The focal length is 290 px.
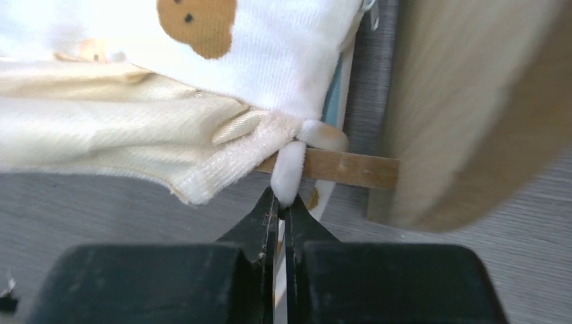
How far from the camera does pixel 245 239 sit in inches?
3.30

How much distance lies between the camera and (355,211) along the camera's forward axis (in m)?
0.231

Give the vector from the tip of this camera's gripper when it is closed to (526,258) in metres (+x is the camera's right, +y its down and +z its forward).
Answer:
(0.172, 0.051, 0.055)

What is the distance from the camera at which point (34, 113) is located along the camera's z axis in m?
0.111

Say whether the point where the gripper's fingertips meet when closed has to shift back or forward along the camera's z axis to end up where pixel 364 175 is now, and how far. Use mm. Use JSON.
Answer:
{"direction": "back", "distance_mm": 32}

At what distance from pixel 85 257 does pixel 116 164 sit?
0.095 meters

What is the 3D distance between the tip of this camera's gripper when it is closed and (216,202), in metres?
0.119

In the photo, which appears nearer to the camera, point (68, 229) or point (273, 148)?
point (273, 148)

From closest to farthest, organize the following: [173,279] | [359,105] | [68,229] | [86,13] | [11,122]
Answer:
[173,279], [11,122], [86,13], [359,105], [68,229]

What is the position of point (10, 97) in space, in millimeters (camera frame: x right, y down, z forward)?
(-114, -27, 119)

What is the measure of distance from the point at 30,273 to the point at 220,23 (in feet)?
1.013

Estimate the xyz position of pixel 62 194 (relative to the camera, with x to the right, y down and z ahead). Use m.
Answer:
(-0.219, 0.031, 0.280)

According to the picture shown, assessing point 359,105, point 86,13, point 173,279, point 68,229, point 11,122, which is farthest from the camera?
point 68,229

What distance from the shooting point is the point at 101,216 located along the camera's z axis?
0.882ft

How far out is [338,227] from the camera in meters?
0.231

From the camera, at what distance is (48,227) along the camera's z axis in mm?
277

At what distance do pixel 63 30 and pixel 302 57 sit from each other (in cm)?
11.5

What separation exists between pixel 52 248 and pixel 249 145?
27.1 cm

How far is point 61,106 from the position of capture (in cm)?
11.4

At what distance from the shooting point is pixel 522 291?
0.202 metres

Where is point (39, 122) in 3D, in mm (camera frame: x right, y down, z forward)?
(-93, -15, 108)

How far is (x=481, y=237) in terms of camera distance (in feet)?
0.696

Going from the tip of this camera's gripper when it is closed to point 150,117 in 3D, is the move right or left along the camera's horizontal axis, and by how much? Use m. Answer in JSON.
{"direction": "left", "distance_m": 0.049}

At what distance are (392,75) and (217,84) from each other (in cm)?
15.8

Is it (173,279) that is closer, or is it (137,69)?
(173,279)

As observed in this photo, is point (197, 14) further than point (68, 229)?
No

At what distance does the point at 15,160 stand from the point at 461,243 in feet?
0.860
